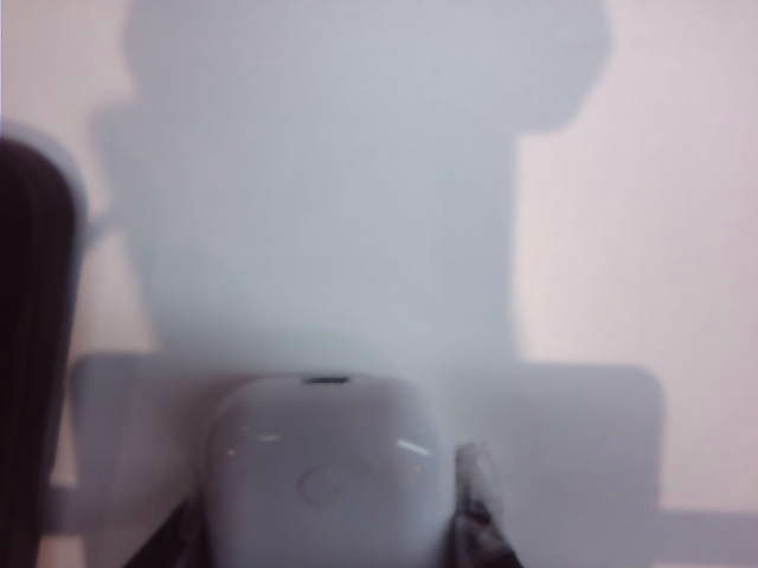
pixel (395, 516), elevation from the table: 22 mm.
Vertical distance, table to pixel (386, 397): 16 mm.
